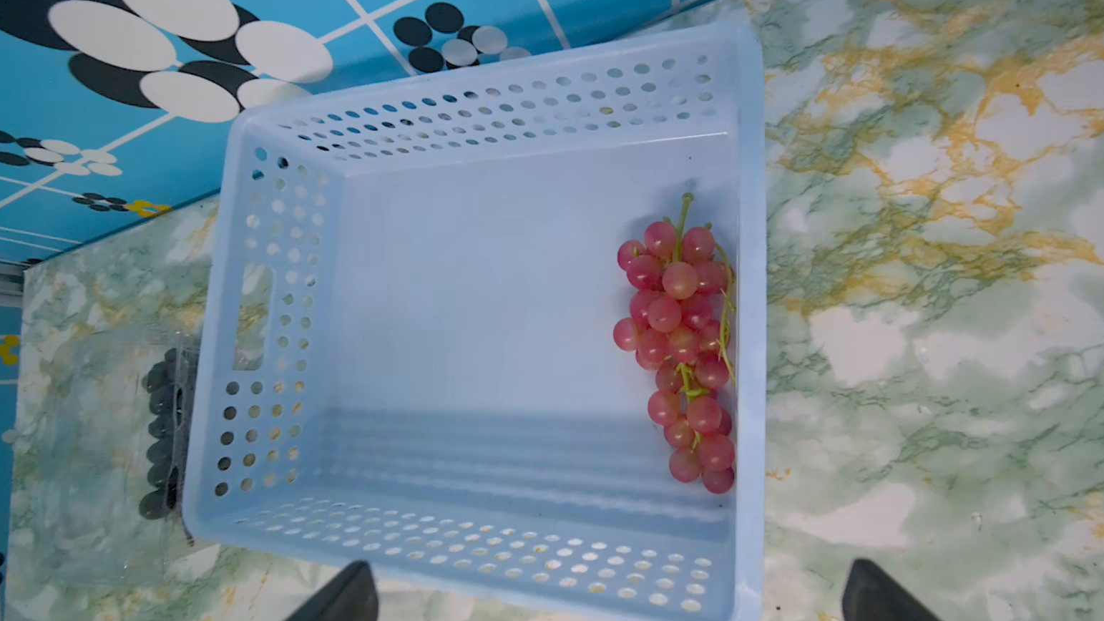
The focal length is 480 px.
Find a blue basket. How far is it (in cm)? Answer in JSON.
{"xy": [479, 111], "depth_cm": 29.6}
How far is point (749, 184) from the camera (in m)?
0.210
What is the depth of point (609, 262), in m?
0.308
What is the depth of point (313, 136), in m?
0.337
